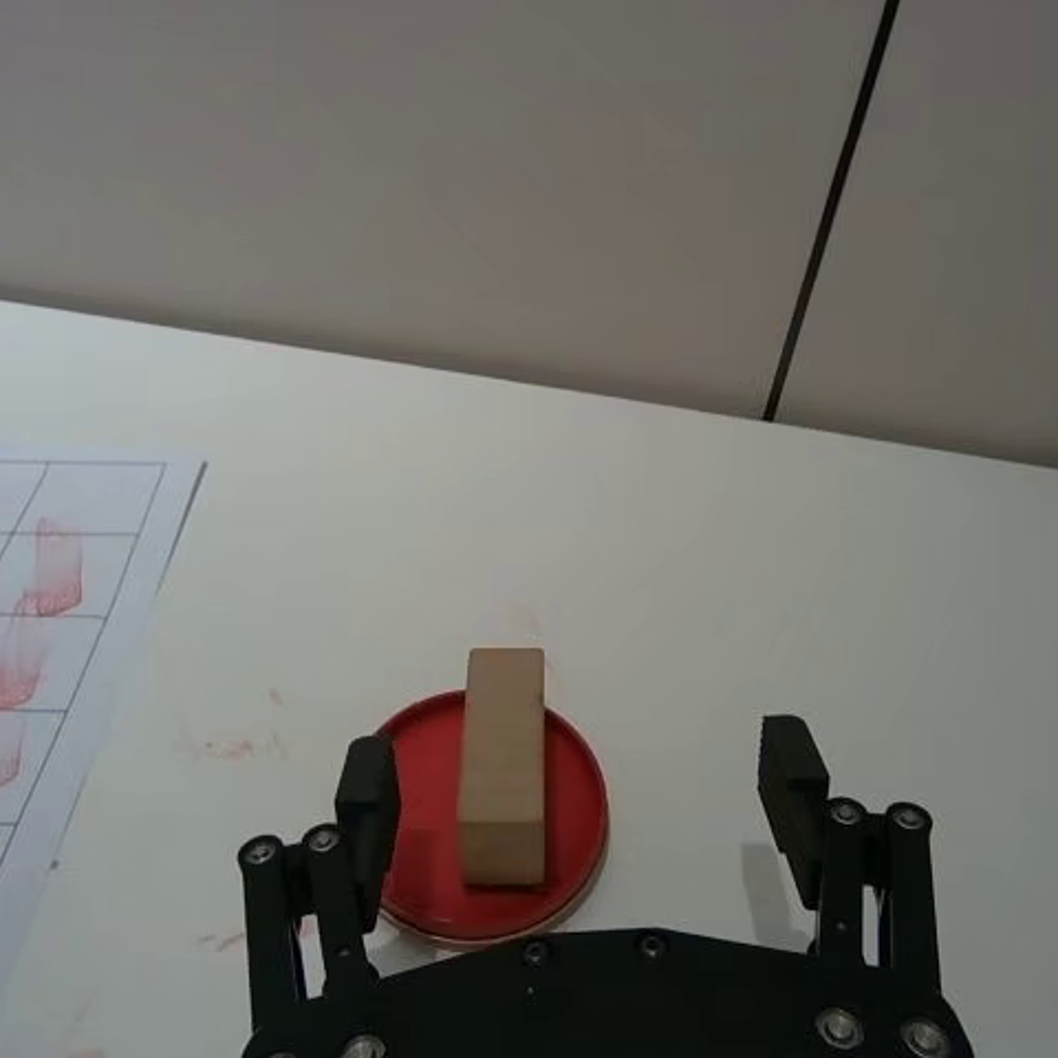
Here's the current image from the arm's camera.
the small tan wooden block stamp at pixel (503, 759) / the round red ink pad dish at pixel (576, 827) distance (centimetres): 3.2
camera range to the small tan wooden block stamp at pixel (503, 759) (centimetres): 18.7
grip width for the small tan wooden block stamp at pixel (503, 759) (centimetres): 1.8
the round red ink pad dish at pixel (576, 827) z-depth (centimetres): 20.4
